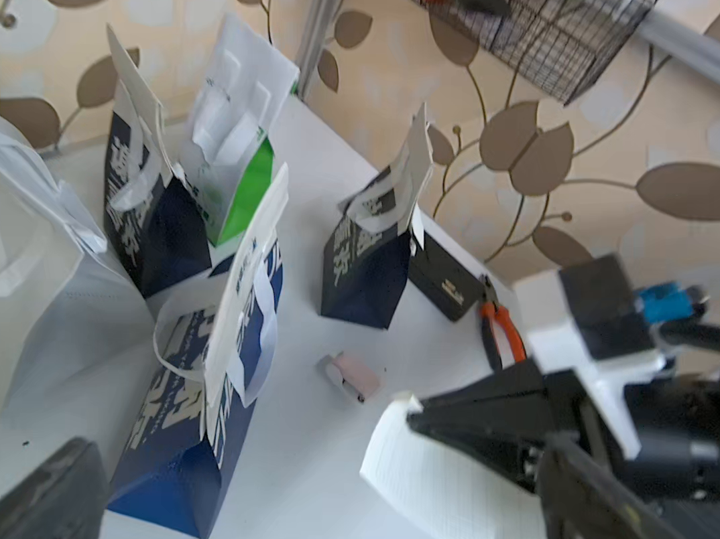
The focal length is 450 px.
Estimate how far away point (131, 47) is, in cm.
66.8
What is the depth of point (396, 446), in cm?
27.2
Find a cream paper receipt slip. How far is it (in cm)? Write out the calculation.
Pixel: (458, 501)
Opposite edges: (434, 537), (489, 470)
Size in pixels = √((489 - 434)² + (537 - 470)²) = 87 px
Real size ≈ 5.1 cm
Depth = focal length × real size / size in pixels = 450 × 5.1 / 87 = 26.4 cm
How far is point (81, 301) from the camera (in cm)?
39.8
